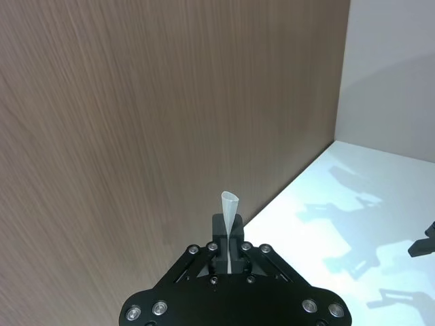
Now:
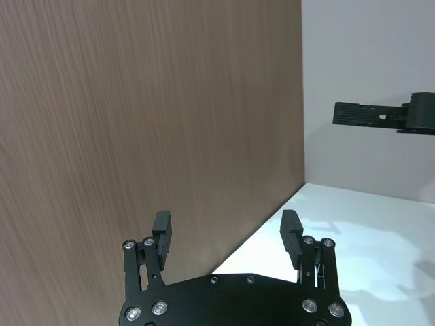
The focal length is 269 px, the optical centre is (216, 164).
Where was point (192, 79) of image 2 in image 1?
[226, 30]
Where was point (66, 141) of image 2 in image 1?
[90, 113]
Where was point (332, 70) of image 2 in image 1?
[386, 12]
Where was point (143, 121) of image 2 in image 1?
[171, 84]
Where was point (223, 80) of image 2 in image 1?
[260, 29]
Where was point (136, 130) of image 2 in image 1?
[163, 95]
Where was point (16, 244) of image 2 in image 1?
[49, 221]
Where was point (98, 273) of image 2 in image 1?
[129, 241]
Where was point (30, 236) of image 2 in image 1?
[61, 212]
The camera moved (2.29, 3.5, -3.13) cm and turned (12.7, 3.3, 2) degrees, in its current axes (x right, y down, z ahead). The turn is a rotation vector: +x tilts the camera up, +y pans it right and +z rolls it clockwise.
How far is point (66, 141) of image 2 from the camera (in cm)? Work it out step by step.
Match in image 1: (90, 113)
Lens distortion: small
Without the rotation = (90, 113) rotated by (-12.7, -3.3, -2) degrees = (72, 177)
Shift in y = 177 - 141 = 36 px
Pixels from centre = 177 - 164 = 13 px
Depth = (focal length * move down - pixels from centre * move ahead) / shift = (269 * 3.5 - 13 * (-3.13)) / 36 = (941.5 - (-40.69)) / 36 = 982.19 / 36 = 27.3 cm
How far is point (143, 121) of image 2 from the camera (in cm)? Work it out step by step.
Match in image 1: (171, 84)
Lens distortion: small
Without the rotation = (171, 84) rotated by (-12.7, -3.3, -2) degrees = (155, 147)
Shift in y = 147 - 121 = 26 px
Pixels from centre = 147 - 164 = -17 px
Depth = (focal length * move down - pixels from centre * move ahead) / shift = (269 * 3.5 - (-17) * (-3.13)) / 26 = (941.5 - 53.21) / 26 = 888.29 / 26 = 34.2 cm
